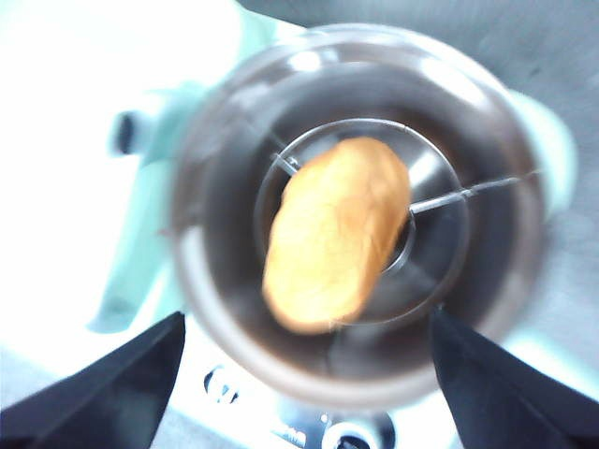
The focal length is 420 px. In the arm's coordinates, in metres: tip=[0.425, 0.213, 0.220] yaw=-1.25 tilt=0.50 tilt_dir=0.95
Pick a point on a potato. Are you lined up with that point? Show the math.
Potato: at (340, 220)
Spot straight below the gripper: (343, 300)
Gap right in the picture ≈ -0.002 m
Gap up in the picture ≈ 0.032 m
Picture right, in the arm's axes = (cos(yaw), sin(yaw)) = (cos(-1.25), sin(-1.25)) = (0.315, -0.949)
Picture up, in the arm's axes = (-sin(yaw), cos(yaw)) = (0.949, 0.315)
Move = gap right · picture right + gap up · picture up = -0.002 · (0.315, -0.949) + 0.032 · (0.949, 0.315) = (0.030, 0.012) m
Goal = tip + move = (0.425, 0.213) + (0.030, 0.012) = (0.455, 0.225) m
Distance to move = √(0.030² + 0.012²) = 0.032 m
Lined up (within 0.02 m)? 0.032 ≥ 0.02, so no
